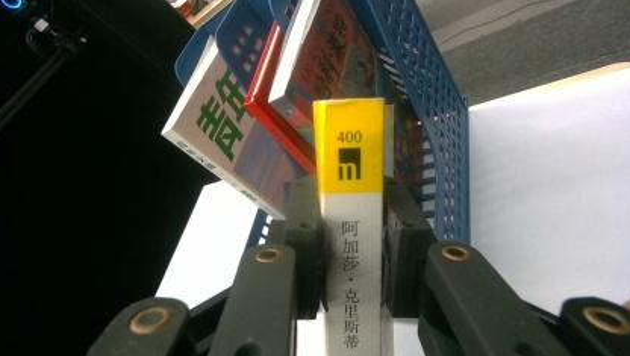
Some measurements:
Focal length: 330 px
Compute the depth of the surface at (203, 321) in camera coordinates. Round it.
6 cm

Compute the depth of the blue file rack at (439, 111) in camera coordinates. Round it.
34 cm

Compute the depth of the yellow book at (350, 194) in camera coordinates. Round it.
8 cm

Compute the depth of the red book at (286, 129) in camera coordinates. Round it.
27 cm

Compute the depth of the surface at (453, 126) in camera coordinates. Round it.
37 cm

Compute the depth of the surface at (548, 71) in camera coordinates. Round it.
116 cm

